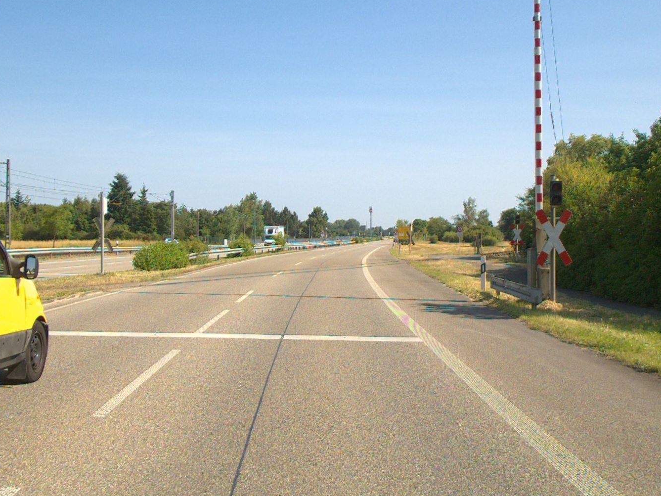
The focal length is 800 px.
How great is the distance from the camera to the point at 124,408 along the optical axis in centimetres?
710

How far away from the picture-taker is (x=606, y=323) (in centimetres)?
1555

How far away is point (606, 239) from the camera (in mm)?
28529

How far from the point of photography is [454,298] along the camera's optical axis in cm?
2057

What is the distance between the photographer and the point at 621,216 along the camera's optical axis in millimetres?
26430

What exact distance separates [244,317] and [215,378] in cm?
646

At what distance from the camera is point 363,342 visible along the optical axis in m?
11.9

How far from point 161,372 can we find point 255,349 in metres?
2.13

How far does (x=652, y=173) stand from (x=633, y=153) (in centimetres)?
4089

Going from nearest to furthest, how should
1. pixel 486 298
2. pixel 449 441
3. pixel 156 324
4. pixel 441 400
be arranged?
pixel 449 441, pixel 441 400, pixel 156 324, pixel 486 298

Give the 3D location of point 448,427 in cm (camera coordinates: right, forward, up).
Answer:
(97, 662, -141)

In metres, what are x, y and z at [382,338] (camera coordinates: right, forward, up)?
(0.81, 12.33, -1.34)

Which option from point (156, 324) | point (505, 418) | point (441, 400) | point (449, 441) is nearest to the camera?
point (449, 441)

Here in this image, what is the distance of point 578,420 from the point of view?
6.92 meters

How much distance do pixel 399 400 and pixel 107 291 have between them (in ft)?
52.3

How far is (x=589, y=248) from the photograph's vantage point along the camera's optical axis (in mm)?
28834

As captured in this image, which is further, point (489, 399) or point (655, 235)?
point (655, 235)

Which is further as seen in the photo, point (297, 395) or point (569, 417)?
point (297, 395)

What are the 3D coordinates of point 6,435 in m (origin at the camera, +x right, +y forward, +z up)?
(-2.50, 6.13, -1.38)

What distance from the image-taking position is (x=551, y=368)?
975 centimetres

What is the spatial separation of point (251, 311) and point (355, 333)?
13.2ft

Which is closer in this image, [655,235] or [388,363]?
[388,363]

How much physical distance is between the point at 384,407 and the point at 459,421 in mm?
762
